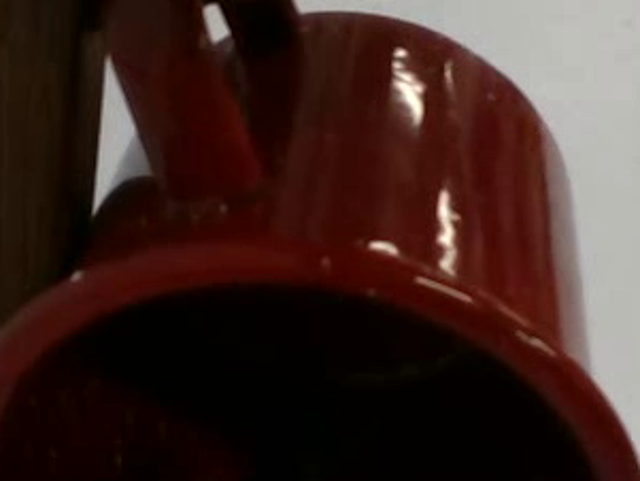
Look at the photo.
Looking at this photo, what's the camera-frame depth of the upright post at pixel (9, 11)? Depth: 17.6 cm.
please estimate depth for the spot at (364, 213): The spot at (364, 213) sits about 16.7 cm away.
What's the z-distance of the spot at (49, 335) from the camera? 17.2 cm or so.
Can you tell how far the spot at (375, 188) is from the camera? About 17.2 cm from the camera.
